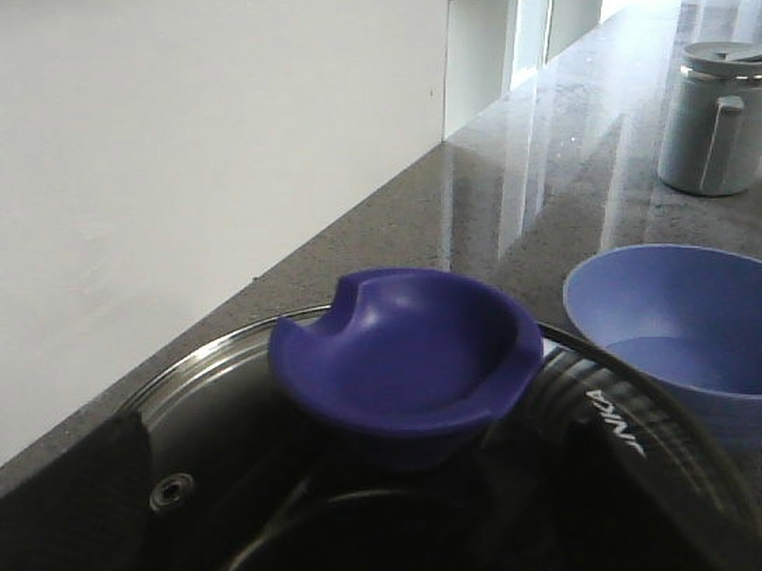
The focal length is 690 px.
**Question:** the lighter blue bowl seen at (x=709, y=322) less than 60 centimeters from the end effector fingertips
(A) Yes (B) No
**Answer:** (A)

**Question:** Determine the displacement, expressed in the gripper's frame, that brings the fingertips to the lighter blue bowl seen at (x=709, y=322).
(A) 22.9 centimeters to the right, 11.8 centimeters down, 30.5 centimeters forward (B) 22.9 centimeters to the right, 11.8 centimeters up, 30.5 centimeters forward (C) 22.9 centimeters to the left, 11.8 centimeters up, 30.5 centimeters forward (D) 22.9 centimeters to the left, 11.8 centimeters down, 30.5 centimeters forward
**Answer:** (A)

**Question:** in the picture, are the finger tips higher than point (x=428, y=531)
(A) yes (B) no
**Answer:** (A)

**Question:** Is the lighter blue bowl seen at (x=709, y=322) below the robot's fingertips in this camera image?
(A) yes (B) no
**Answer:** (B)

